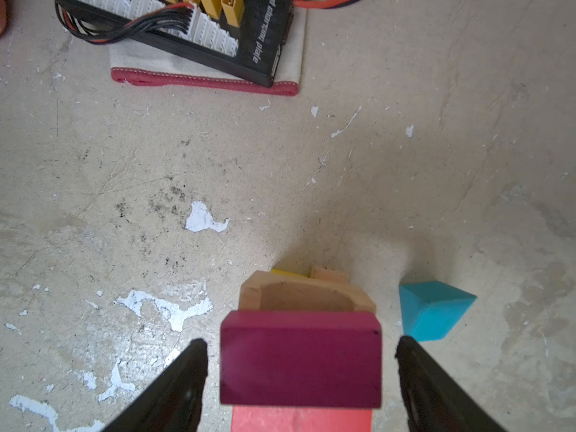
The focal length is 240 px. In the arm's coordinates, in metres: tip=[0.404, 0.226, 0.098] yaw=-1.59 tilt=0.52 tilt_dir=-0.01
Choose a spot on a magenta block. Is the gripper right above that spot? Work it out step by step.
Magenta block: at (301, 360)
Going straight down, the gripper lands at: (297, 353)
Offset right in the picture ≈ 0.001 m
Offset up in the picture ≈ 0.000 m
Picture right, in the arm's axes = (cos(yaw), sin(yaw)) = (cos(-1.59), sin(-1.59)) = (-0.019, -1.000)
Picture up, in the arm's axes = (-sin(yaw), cos(yaw)) = (1.000, -0.019)
Move = offset right × picture right + offset up × picture up = 0.001 × (-0.019, -1.000) + 0.000 × (1.000, -0.019) = (0.000, -0.001) m
New position = tip + move = (0.404, 0.226) + (0.000, -0.001) = (0.404, 0.225) m
Distance to move = √(0.000² + (-0.001)²) = 0.001 m
Lined up (within 0.02 m)? 0.001 < 0.02, so yes
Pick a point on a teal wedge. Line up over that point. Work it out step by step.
Teal wedge: at (431, 310)
Going straight down, the gripper lands at: (297, 353)
Offset right in the picture ≈ 0.078 m
Offset up in the picture ≈ -0.001 m
Picture right, in the arm's axes = (cos(yaw), sin(yaw)) = (cos(-1.59), sin(-1.59)) = (-0.019, -1.000)
Picture up, in the arm's axes = (-sin(yaw), cos(yaw)) = (1.000, -0.019)
Move = offset right × picture right + offset up × picture up = 0.078 × (-0.019, -1.000) + (-0.001) × (1.000, -0.019) = (-0.002, -0.078) m
New position = tip + move = (0.404, 0.226) + (-0.002, -0.078) = (0.402, 0.148) m
Distance to move = √((-0.002)² + (-0.078)²) = 0.078 m
Lined up before moving (within 0.02 m)? 0.078 ≥ 0.02, so no
